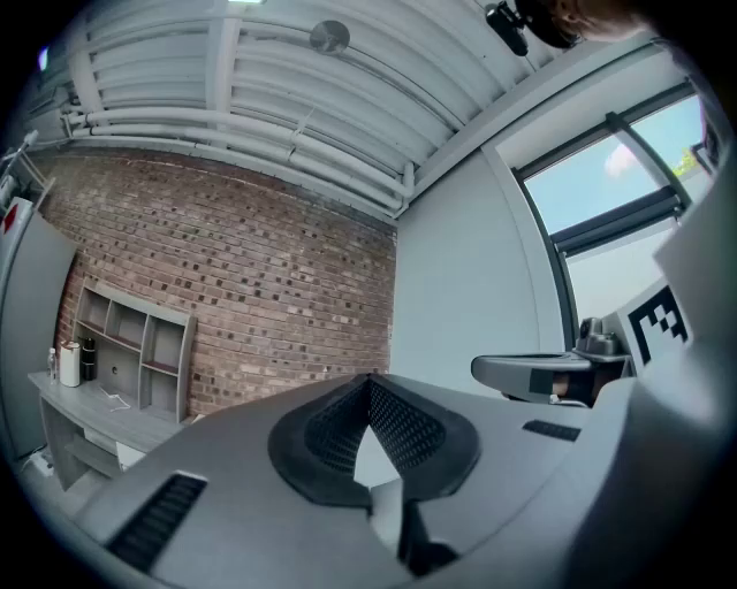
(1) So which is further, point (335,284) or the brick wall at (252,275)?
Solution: That's point (335,284).
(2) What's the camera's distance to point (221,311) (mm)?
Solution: The depth is 844 mm.
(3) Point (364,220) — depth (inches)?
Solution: It's about 60.1 in away.
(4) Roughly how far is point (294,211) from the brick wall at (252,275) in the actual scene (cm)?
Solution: 58.8 cm or so.
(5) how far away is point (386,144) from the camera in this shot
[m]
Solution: 1.172 m from the camera.
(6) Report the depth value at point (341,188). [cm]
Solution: That's 126.4 cm.
